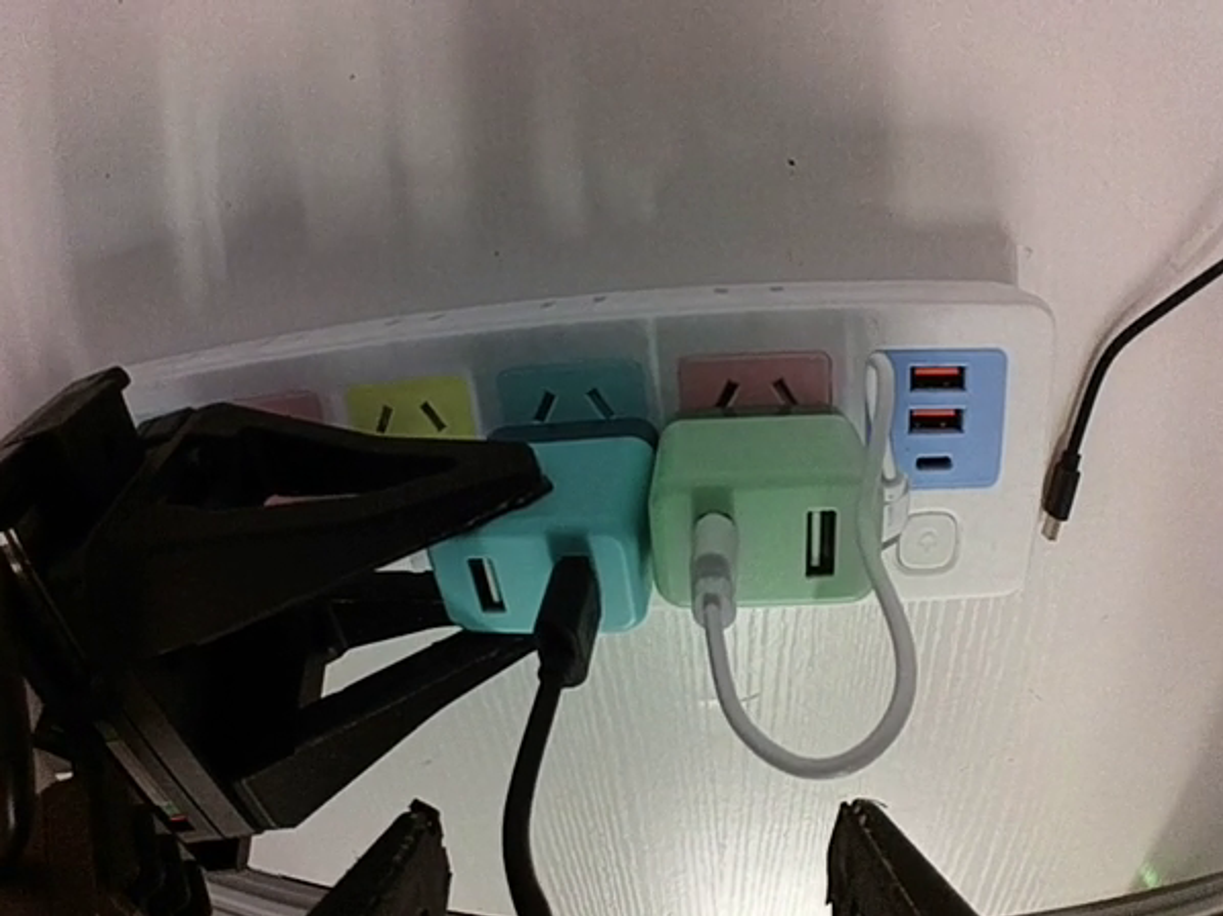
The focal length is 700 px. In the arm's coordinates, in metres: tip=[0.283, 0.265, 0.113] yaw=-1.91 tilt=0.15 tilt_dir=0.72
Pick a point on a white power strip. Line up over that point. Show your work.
White power strip: at (966, 542)
Going straight down, the gripper lands at: (688, 521)
Gap right in the picture ≈ 0.072 m
Gap up in the picture ≈ 0.009 m, ignoring height (the point only appears below the landing spot because of the viewpoint)
Picture right, in the arm's axes = (cos(yaw), sin(yaw)) = (cos(-1.91), sin(-1.91)) = (-0.333, -0.943)
Picture up, in the arm's axes = (-sin(yaw), cos(yaw)) = (0.943, -0.333)
Move = gap right * picture right + gap up * picture up = 0.072 * (-0.333, -0.943) + 0.009 * (0.943, -0.333) = (-0.015, -0.071) m
New position = tip + move = (0.283, 0.265) + (-0.015, -0.071) = (0.268, 0.194) m
Distance to move = sqrt((-0.015)^2 + (-0.071)^2) = 0.073 m
Lined up before the move (within 0.02 m)? 0.073 >= 0.02, so no
